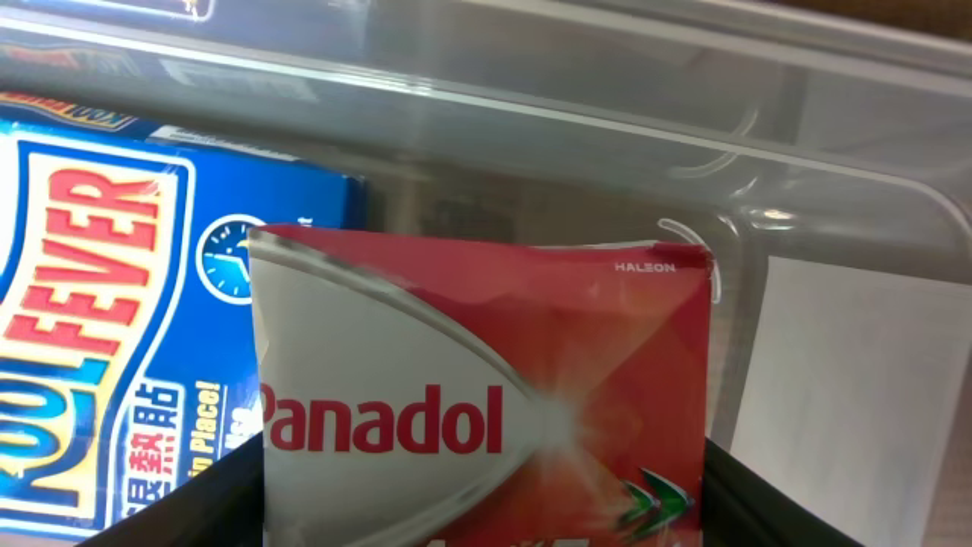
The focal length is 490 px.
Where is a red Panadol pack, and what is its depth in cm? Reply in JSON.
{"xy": [483, 366], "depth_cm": 6.7}
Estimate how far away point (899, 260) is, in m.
0.151
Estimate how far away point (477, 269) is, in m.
0.069
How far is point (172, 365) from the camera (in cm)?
12.3
